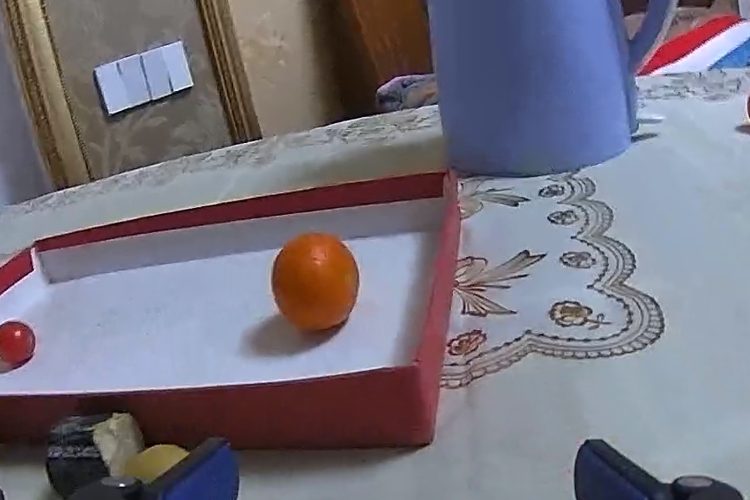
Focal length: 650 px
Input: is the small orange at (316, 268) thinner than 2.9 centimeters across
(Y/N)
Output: N.
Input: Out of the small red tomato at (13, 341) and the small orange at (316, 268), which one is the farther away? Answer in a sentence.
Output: The farther one is the small red tomato.
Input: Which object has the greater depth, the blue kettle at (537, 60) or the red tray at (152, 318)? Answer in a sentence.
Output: The blue kettle is the farther one.
